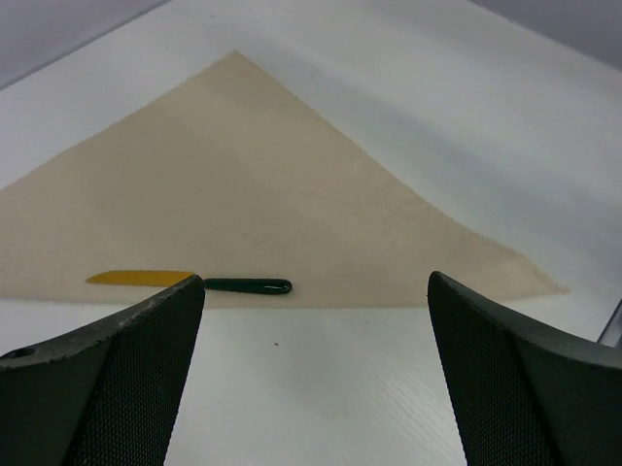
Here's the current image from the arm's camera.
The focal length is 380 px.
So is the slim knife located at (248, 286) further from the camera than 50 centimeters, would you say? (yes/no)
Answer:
No
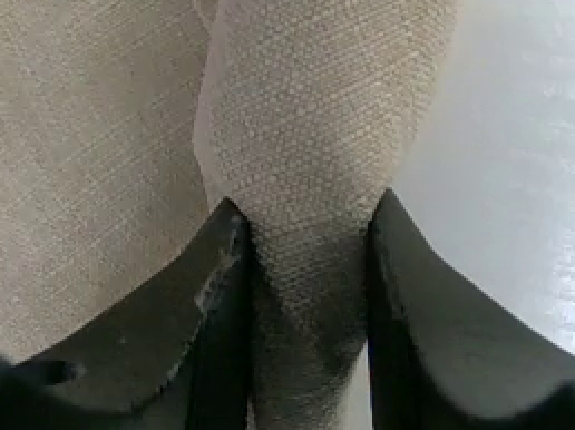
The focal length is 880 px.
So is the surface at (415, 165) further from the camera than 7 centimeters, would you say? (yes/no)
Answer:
Yes
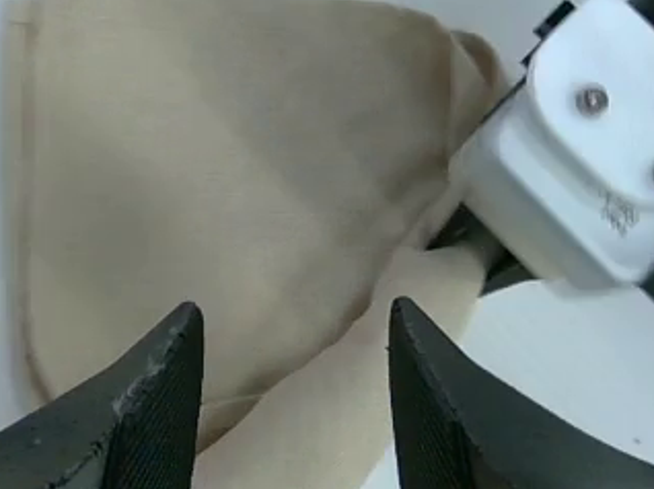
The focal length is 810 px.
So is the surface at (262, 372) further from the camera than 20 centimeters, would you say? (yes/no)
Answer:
Yes
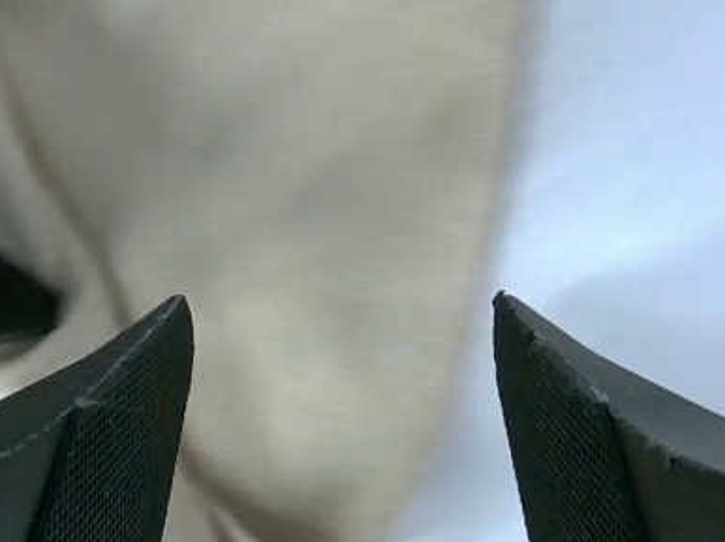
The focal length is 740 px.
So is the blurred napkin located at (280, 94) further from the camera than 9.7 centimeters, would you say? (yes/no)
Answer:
Yes
